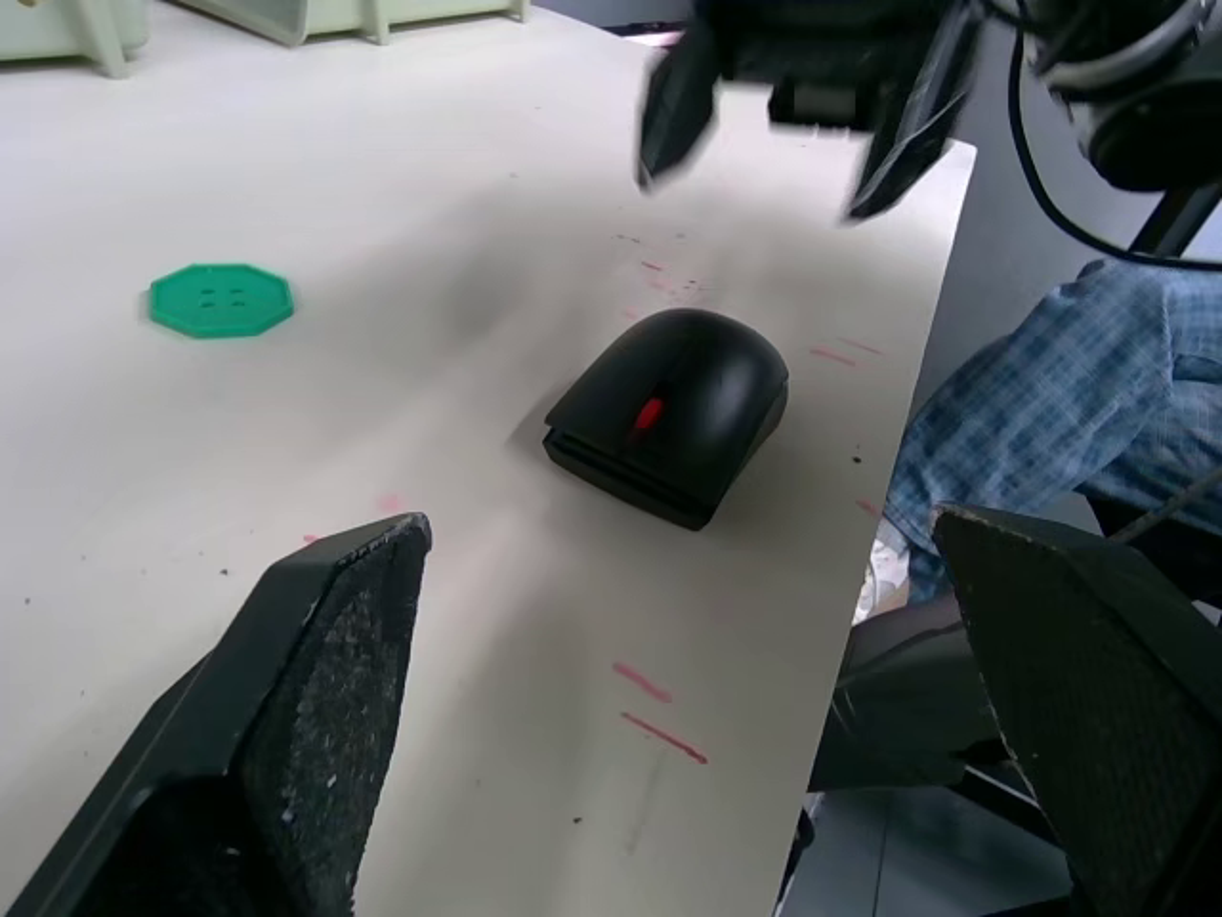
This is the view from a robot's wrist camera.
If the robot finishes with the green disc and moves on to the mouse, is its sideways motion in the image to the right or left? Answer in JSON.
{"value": "right"}
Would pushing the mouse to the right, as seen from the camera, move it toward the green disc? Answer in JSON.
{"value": "no"}
